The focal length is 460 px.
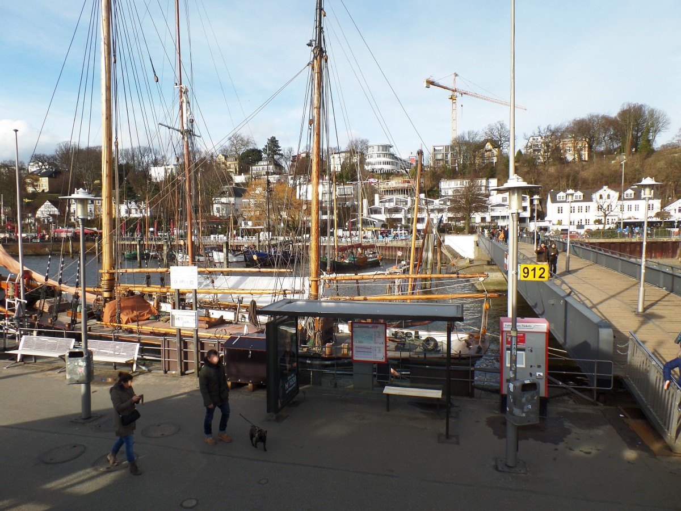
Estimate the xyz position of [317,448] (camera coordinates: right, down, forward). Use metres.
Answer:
(-0.33, 2.78, 6.68)

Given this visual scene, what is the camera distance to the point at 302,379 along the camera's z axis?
9234 millimetres

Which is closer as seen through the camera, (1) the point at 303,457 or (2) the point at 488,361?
(1) the point at 303,457

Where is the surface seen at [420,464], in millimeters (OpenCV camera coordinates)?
(1075, 2812, 6234)

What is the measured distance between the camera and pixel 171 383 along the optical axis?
9445mm

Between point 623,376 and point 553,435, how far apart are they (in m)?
3.20

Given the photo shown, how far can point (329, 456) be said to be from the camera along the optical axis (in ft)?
21.1

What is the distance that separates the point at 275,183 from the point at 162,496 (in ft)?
220

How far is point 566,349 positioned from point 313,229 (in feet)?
26.6

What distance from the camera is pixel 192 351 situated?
10211 millimetres

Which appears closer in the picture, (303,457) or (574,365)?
(303,457)

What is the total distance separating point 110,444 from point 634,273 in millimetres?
22463

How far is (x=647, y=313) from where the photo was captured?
14625 mm

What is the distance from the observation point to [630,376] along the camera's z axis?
8805mm

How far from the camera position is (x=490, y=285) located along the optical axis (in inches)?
1330

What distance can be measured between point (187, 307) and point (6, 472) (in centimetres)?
1172

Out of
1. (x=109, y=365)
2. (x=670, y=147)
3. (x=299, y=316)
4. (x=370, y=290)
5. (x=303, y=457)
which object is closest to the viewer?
(x=303, y=457)

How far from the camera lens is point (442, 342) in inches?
441

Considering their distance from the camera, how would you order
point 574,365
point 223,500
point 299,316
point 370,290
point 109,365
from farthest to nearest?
point 370,290 → point 574,365 → point 109,365 → point 299,316 → point 223,500

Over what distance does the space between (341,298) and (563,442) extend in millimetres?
10726

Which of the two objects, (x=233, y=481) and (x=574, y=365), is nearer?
(x=233, y=481)

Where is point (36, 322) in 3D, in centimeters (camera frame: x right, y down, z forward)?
(-846, 187, 1288)

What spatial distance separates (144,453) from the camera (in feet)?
21.5
